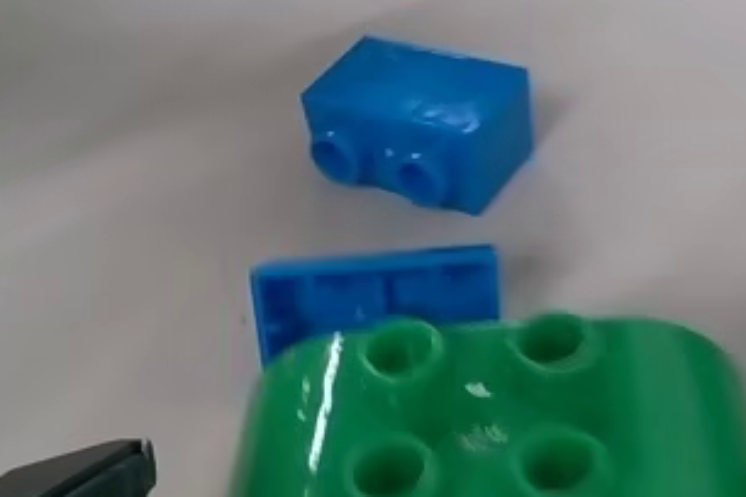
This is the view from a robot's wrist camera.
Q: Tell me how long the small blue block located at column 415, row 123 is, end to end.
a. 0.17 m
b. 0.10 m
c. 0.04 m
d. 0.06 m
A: c
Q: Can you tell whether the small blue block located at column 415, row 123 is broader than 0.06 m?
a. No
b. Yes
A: a
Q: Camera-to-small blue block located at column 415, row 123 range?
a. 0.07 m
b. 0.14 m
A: b
